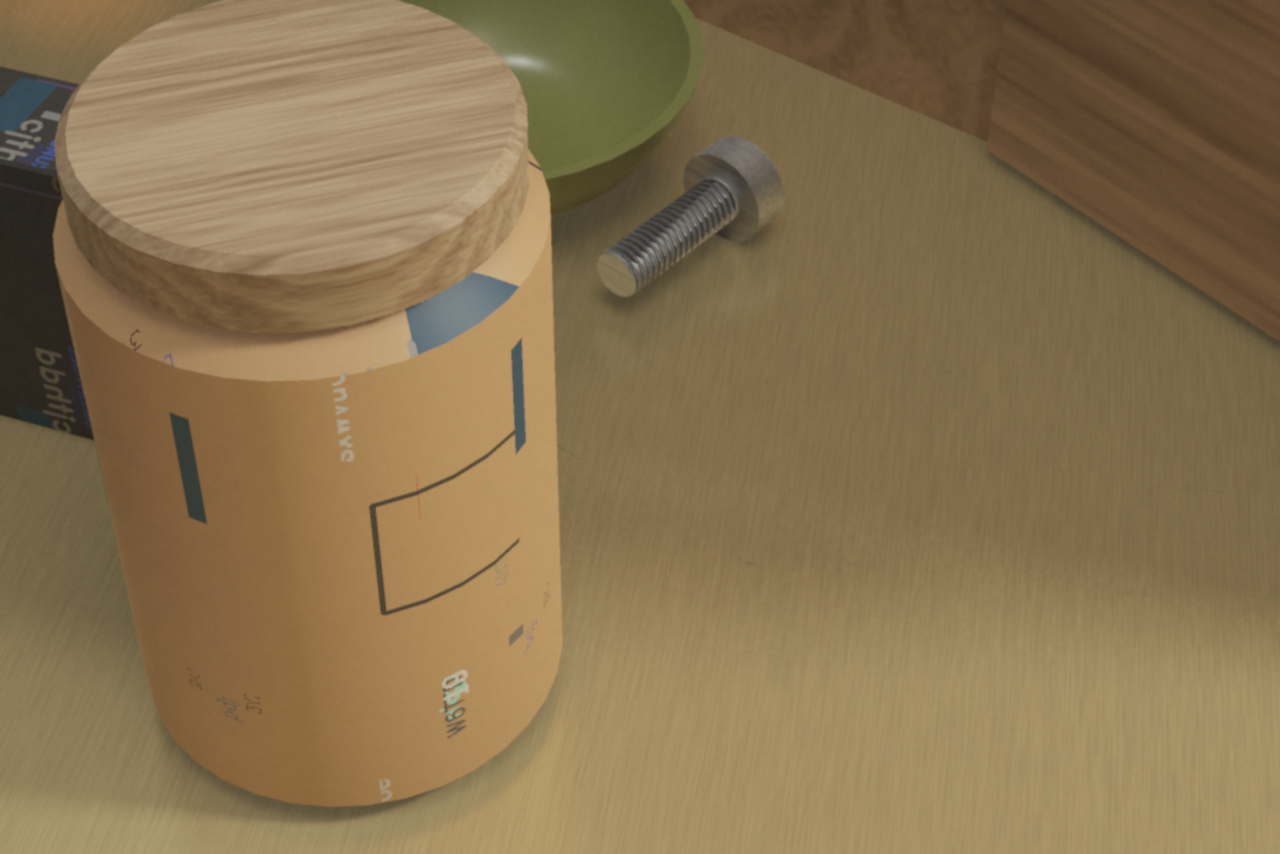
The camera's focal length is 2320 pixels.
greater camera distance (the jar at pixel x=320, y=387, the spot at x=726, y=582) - the spot at x=726, y=582
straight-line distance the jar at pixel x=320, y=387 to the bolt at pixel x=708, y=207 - 19.7 centimeters
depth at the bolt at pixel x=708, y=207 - 53.0 centimeters
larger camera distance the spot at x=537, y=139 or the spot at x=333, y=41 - the spot at x=537, y=139
